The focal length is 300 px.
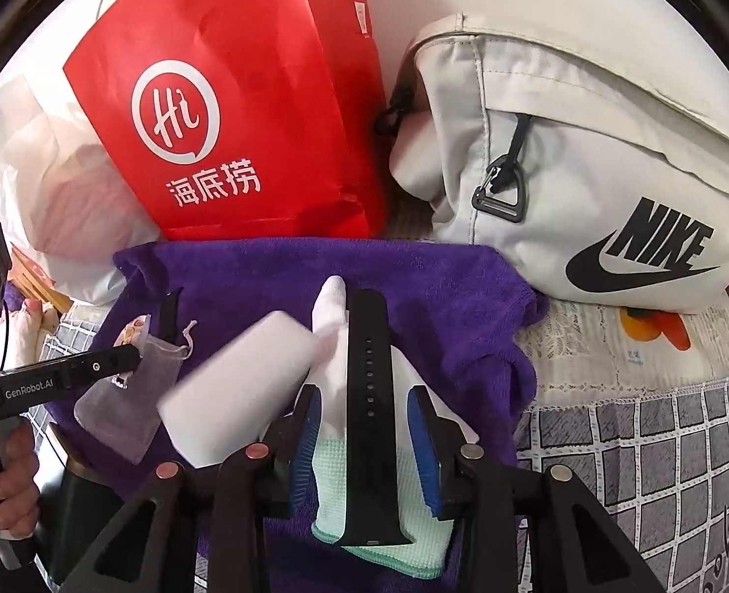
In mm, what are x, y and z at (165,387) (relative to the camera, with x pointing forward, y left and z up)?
(187, 152, -66)

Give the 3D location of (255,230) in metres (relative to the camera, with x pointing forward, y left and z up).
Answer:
(0.227, 0.086, 0.053)

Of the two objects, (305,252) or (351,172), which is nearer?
(351,172)

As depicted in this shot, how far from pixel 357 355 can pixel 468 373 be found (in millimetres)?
58

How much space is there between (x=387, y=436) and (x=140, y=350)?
0.610ft

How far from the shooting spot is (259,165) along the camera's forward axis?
179 mm

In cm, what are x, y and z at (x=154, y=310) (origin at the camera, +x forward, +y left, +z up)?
(25.0, 20.9, -1.0)

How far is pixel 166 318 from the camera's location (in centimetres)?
24.0

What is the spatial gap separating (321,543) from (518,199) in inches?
8.43

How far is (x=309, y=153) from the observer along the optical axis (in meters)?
0.17

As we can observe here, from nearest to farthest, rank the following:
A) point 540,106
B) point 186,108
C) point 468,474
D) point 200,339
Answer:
point 468,474 → point 540,106 → point 186,108 → point 200,339

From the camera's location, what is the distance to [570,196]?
13.3 centimetres

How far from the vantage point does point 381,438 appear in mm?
117

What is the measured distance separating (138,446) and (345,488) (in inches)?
6.66

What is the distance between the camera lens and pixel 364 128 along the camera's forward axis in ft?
0.60

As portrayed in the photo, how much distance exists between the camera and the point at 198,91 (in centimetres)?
13.5

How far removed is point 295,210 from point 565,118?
0.597ft

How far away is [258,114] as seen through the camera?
15.0 cm

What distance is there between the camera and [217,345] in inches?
8.29

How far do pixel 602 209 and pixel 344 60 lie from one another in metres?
0.17

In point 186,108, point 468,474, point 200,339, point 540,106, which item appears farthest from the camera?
point 200,339

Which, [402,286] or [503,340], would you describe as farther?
[402,286]

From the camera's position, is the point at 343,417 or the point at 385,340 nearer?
the point at 343,417
